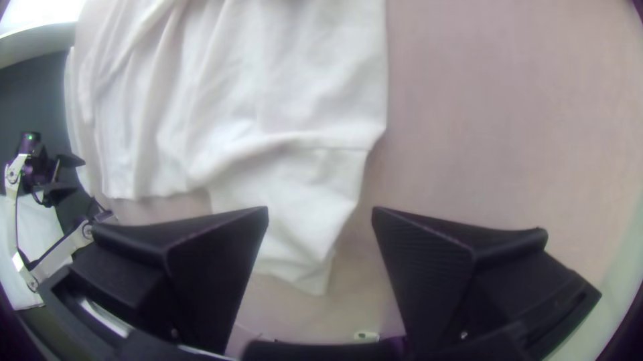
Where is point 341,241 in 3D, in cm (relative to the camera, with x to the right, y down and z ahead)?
(1.4, 6.2, 15.4)

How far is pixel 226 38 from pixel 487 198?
202 millimetres

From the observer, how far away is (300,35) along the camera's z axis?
122mm

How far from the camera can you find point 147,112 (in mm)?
196

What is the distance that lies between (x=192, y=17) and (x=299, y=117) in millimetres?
131

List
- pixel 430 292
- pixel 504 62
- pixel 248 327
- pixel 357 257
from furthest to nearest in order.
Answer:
pixel 248 327
pixel 357 257
pixel 504 62
pixel 430 292

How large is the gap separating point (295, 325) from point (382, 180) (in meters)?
0.22

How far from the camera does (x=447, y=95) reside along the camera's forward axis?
10.5 cm

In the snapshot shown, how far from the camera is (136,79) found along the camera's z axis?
19.3 centimetres

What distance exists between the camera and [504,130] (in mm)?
97

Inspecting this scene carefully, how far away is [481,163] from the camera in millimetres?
107

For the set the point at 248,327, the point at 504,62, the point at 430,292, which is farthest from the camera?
the point at 248,327

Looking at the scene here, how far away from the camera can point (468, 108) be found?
4.04 inches

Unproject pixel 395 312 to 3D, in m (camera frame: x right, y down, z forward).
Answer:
(0.065, 0.141, 0.160)

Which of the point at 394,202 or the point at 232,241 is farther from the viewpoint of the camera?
the point at 394,202

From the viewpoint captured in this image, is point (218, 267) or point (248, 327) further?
point (248, 327)

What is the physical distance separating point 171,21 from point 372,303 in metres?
0.31

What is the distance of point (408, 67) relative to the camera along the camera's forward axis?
4.26 inches

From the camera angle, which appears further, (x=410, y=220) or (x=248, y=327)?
(x=248, y=327)

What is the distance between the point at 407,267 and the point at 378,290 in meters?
0.11

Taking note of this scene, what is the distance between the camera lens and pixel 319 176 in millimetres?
130

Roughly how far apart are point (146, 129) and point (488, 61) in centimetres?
30.8

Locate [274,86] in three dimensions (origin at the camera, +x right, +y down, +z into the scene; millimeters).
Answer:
(-29, -42, 137)
